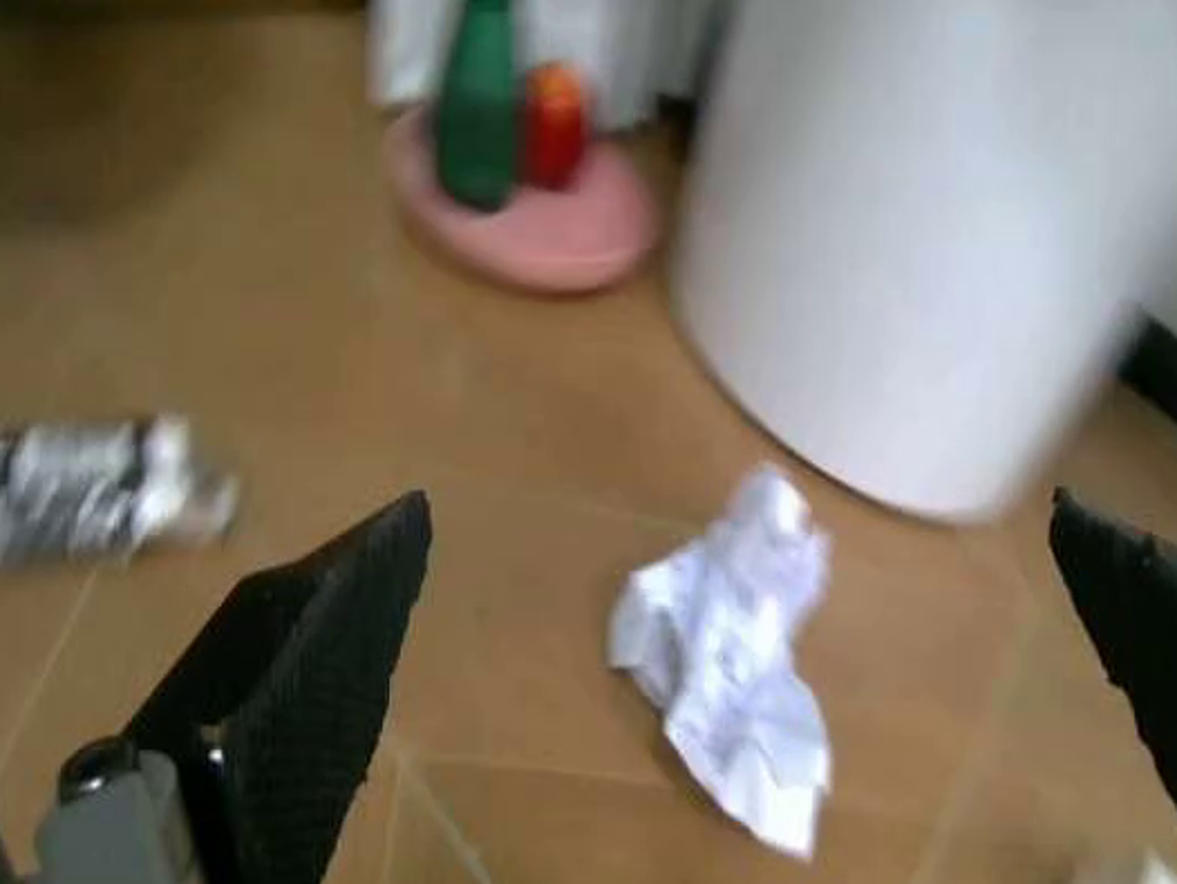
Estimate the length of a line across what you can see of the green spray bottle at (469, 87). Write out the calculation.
True size ≈ 5.7 cm
Endpoints: (439, 87), (518, 87)
Size in the image = 518 - 439 = 79 px
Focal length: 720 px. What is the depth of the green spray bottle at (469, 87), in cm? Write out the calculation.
Depth = focal length × true size / size in the image = 720 × 5.7 / 79 = 51.9 cm
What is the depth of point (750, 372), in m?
0.53
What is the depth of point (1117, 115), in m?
0.37
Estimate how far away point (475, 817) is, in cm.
30.9
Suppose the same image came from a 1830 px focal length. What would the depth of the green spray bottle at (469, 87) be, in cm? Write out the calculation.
Depth = focal length × true size / size in the image = 1830 × 5.7 / 79 = 132.0 cm
